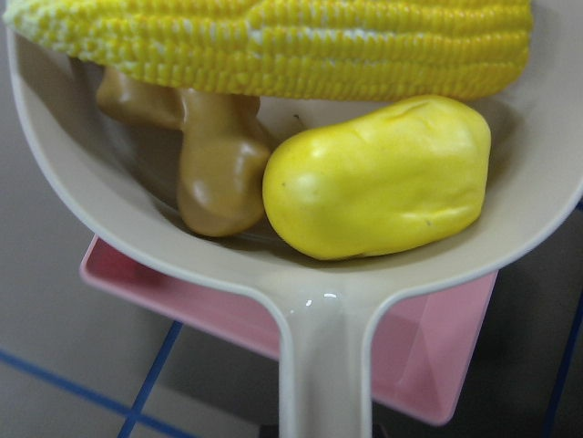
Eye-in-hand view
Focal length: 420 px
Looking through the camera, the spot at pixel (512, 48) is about 0.15 m away.
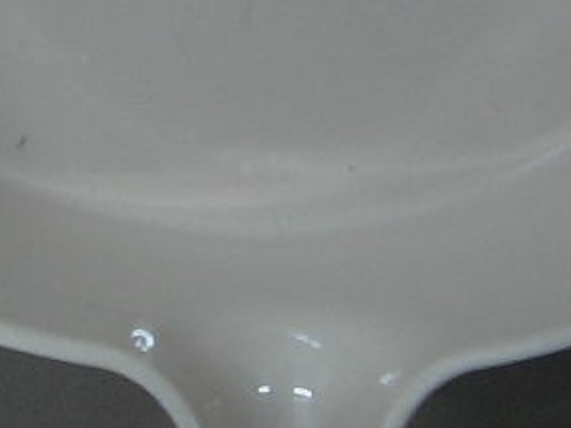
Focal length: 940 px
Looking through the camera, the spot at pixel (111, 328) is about 0.16 m away.
